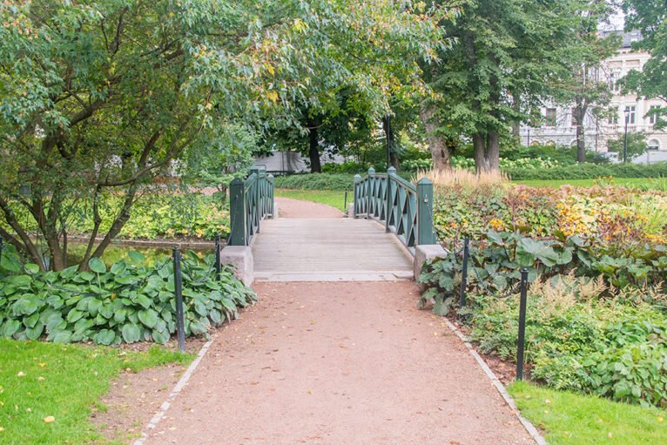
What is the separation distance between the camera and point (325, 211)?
2200cm

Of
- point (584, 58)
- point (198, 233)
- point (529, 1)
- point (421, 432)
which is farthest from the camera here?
point (584, 58)

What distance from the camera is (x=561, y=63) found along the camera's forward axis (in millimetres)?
22918

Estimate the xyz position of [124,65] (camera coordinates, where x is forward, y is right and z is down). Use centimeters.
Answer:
(626, -215, -162)

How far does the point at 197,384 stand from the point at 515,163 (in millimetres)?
29953

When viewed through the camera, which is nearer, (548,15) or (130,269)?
(130,269)

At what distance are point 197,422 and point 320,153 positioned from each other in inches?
1398

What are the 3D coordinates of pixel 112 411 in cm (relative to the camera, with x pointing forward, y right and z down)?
(440, -160, 137)

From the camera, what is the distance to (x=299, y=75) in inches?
274

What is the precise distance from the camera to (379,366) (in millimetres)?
5427

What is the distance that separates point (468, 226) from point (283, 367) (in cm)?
768

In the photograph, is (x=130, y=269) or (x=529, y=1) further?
(x=529, y=1)

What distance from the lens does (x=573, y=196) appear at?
12.5m

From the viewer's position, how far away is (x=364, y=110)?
1040 cm

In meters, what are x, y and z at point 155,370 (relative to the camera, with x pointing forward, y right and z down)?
(5.29, -1.55, 1.29)

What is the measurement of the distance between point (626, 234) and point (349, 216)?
1082 centimetres

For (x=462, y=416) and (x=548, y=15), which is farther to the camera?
(x=548, y=15)

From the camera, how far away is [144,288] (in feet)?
20.3

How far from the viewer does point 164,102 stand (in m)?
6.57

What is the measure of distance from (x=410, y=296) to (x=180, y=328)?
337cm

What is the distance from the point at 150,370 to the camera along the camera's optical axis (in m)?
5.27

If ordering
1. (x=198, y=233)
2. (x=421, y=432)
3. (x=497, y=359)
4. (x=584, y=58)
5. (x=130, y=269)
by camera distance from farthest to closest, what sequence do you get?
(x=584, y=58)
(x=198, y=233)
(x=130, y=269)
(x=497, y=359)
(x=421, y=432)

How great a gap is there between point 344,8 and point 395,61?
169cm
